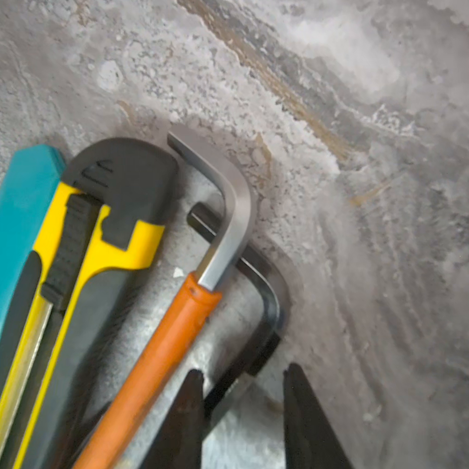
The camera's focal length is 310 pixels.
[request] Would swinging the camera right bring the yellow utility knife at column 102, row 233 closer to the middle of the image?
a) yes
b) no
[reply] b) no
[request] If the yellow utility knife at column 102, row 233 and the black hex key at column 262, row 291 traded places in a tray, with the yellow utility knife at column 102, row 233 moving to where the black hex key at column 262, row 291 is, which way in the image would the yellow utility knife at column 102, row 233 move, left or right?
a) right
b) left
[reply] a) right
[request] Reading this image like a line of Arabic text, which would you reach first, the orange-sleeved hex key at column 181, row 316 or the black hex key at column 262, row 291?
a) the orange-sleeved hex key
b) the black hex key
[reply] b) the black hex key
[request] In a y-up frame laid over the photo, is the y component of the offset vector from the yellow utility knife at column 102, row 233 toward the orange-sleeved hex key at column 181, row 316 negative or positive?
a) negative
b) positive
[reply] a) negative
